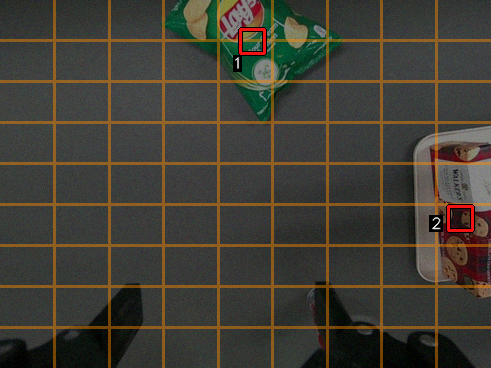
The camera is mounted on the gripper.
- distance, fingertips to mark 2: 17.6 inches
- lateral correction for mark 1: 0.8 inches to the right
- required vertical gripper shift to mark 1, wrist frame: 8.1 inches up
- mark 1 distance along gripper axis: 10.5 inches
